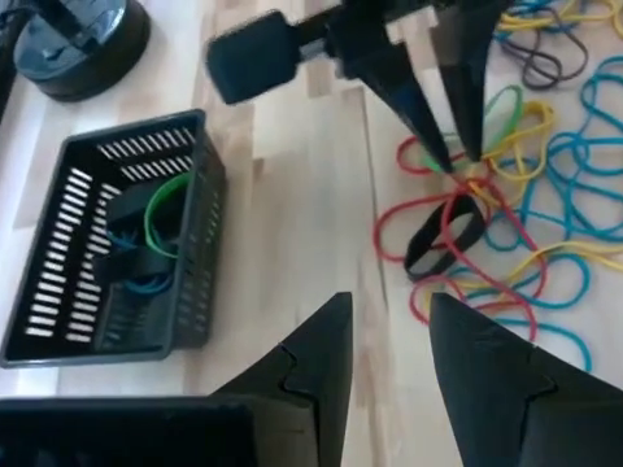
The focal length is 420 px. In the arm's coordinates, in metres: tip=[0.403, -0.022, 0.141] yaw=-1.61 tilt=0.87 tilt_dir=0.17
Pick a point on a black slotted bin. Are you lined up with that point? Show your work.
Black slotted bin: at (83, 323)
Going straight down, the gripper lands at: (433, 386)
Error right in the picture ~ -0.222 m
Error up in the picture ~ 0.045 m
Picture right, in the arm's axes = (cos(yaw), sin(yaw)) = (cos(-1.61), sin(-1.61)) = (-0.039, -0.999)
Picture up, in the arm's axes = (-sin(yaw), cos(yaw)) = (0.999, -0.039)
Move = error right * picture right + error up * picture up = -0.222 * (-0.039, -0.999) + 0.045 * (0.999, -0.039) = (0.054, 0.220) m
Target = tip + move = (0.403, -0.022) + (0.054, 0.220) = (0.457, 0.198) m
Length of the move = sqrt(0.054**2 + 0.220**2) = 0.227 m
Lined up (within 0.02 m)? 0.227 >= 0.02, so no
